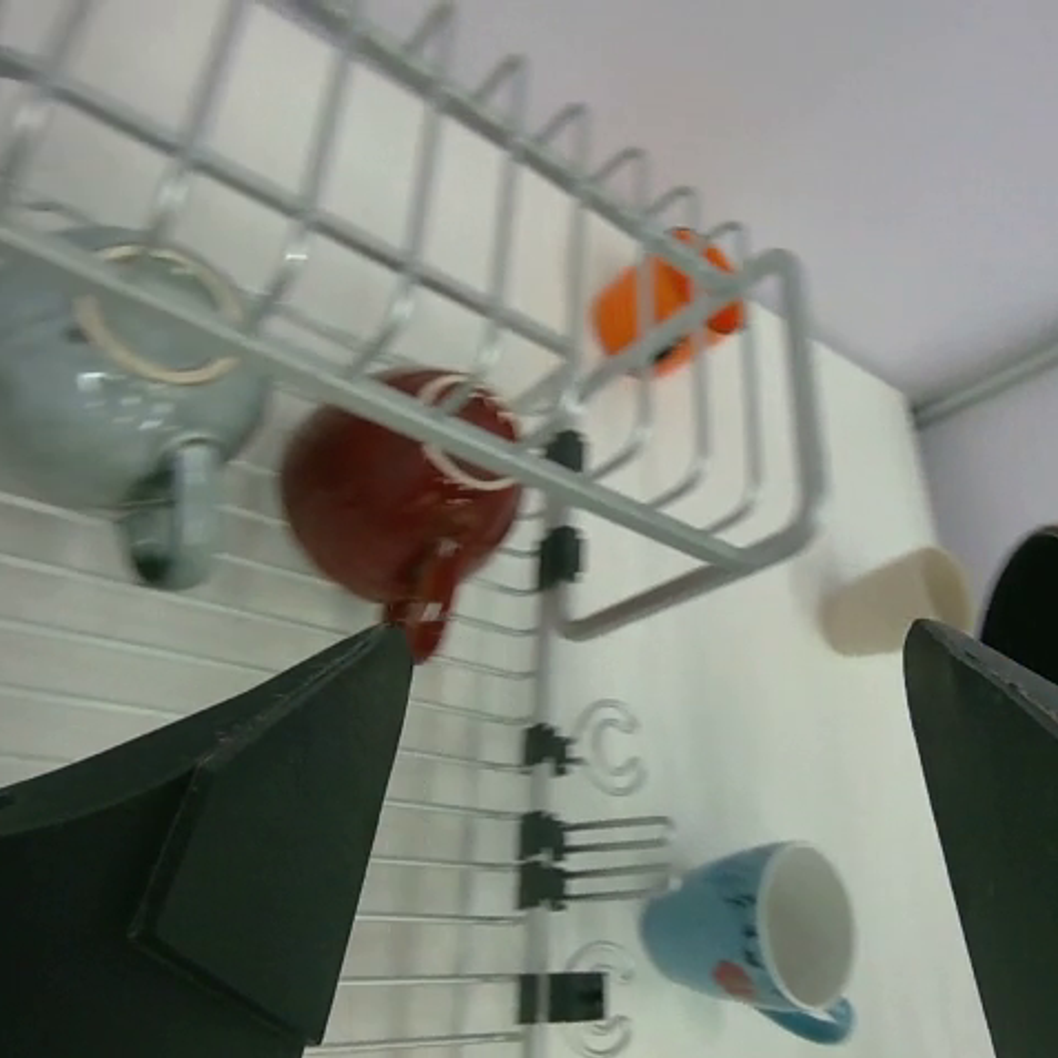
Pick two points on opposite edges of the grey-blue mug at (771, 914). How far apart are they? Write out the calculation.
True size ≈ 8.7 cm
Opposite edges: (734, 1000), (803, 844)
Apparent size = √((803 - 734)² + (1000 - 844)²) = 171 px
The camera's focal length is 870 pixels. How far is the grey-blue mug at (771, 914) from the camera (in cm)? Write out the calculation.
Distance = focal length × true size / apparent size = 870 × 8.7 / 171 = 44.3 cm
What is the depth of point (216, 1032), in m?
0.09
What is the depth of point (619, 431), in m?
0.64
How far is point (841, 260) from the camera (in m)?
0.81
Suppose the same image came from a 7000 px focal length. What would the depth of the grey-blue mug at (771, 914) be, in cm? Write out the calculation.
Distance = focal length × true size / apparent size = 7000 × 8.7 / 171 = 356.1 cm
